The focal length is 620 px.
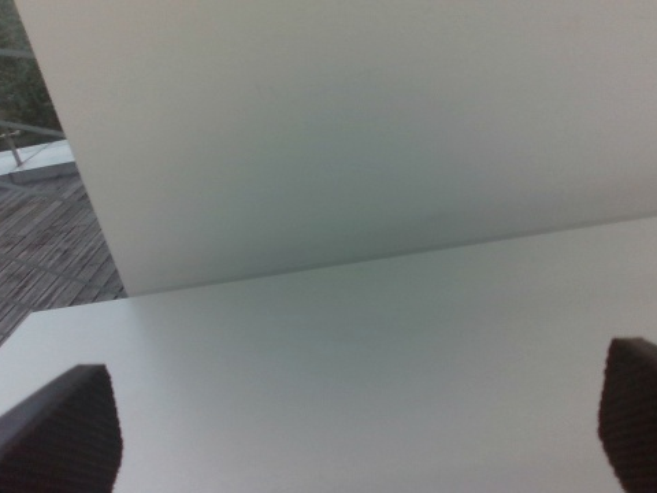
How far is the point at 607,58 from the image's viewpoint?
559 millimetres

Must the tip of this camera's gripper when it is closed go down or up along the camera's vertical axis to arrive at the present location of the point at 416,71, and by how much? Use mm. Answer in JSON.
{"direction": "up", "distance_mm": 190}

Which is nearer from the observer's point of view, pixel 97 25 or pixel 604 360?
pixel 604 360

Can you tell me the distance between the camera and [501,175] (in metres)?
0.608

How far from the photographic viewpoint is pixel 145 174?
607 mm

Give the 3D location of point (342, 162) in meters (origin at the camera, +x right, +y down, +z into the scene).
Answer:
(0.014, -0.082, 0.602)

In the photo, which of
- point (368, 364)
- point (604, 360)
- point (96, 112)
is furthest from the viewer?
point (96, 112)

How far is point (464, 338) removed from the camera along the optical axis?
456mm

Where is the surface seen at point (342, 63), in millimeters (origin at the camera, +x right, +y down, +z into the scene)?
(13, -165, 560)

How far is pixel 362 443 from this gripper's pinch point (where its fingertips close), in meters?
0.278

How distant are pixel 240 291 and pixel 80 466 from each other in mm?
492

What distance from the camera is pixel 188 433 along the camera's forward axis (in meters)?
0.421

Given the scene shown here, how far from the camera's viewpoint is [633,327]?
0.434 metres

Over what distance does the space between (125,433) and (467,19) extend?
434mm

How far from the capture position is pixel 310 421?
409mm

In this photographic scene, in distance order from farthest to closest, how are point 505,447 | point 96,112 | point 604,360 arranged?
point 96,112 > point 604,360 > point 505,447

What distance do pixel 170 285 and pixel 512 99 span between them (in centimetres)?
39.3

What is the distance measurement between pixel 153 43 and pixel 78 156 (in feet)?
0.444

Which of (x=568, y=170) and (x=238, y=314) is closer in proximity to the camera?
(x=238, y=314)

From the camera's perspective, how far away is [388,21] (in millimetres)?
543

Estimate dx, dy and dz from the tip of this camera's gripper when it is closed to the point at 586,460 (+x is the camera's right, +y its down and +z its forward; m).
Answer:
(0.135, 0.085, 0.218)

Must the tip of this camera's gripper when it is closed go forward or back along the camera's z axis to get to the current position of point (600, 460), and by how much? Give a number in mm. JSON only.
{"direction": "forward", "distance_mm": 216}

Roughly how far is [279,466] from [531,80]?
15.92 inches

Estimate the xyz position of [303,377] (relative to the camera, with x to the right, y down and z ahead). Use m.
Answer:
(-0.019, 0.096, 0.454)

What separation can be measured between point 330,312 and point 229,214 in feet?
0.553

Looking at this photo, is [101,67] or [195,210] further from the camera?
[195,210]

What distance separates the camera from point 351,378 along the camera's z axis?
17.36 inches
